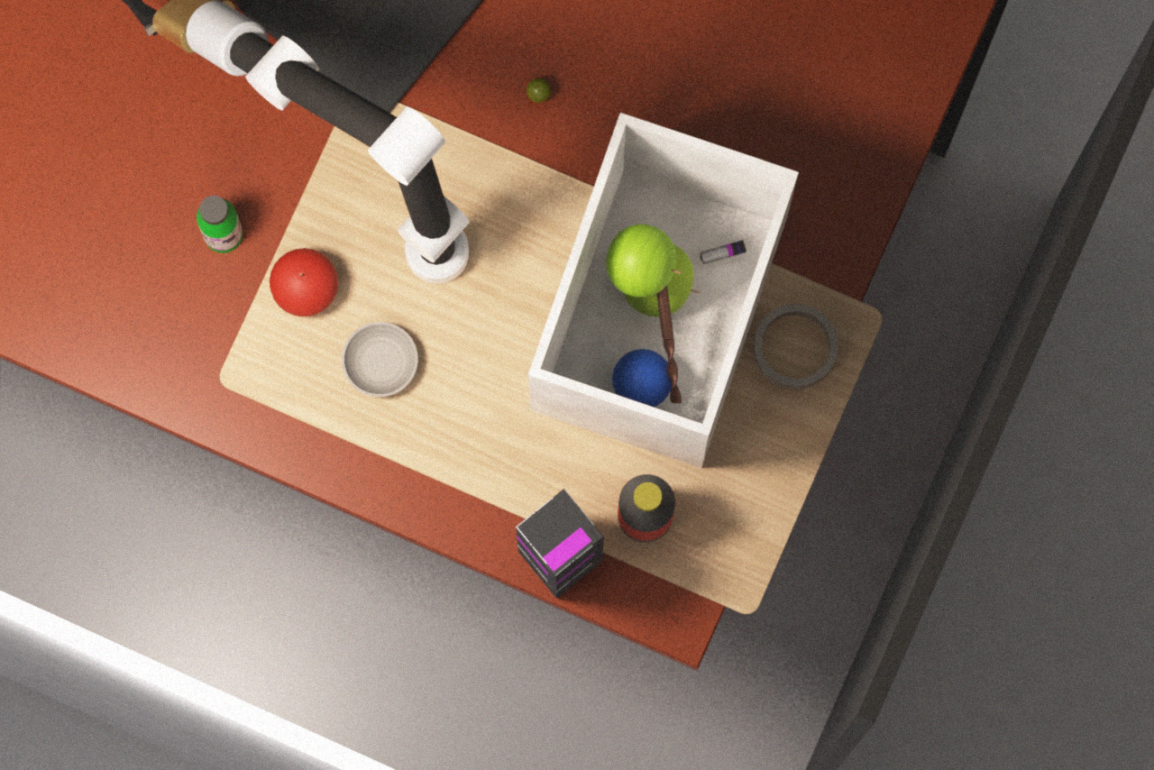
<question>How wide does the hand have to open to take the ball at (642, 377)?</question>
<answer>around 0.07 m</answer>
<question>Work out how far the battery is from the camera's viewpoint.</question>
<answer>around 4.39 m</answer>
